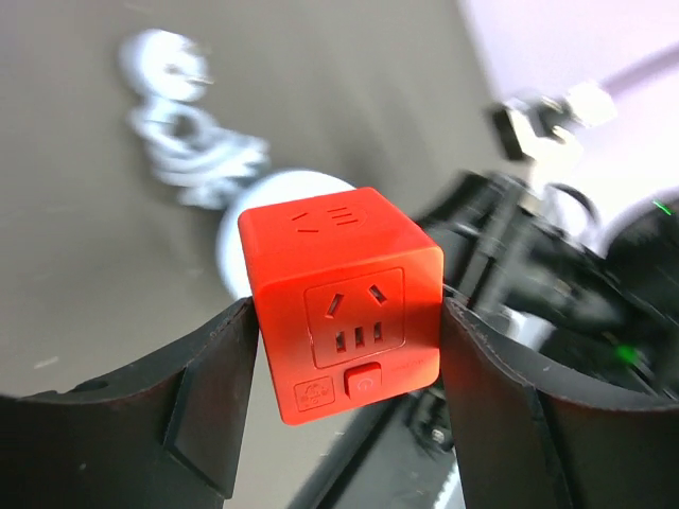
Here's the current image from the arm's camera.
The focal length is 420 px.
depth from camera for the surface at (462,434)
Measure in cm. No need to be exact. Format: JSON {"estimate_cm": 11}
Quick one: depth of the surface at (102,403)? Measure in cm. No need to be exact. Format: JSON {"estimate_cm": 6}
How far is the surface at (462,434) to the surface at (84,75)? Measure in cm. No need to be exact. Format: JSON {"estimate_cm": 26}
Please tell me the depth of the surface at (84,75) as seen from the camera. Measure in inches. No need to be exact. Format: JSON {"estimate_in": 9}
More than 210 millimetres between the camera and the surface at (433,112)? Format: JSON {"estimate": true}
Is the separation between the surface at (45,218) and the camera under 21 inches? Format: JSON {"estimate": true}
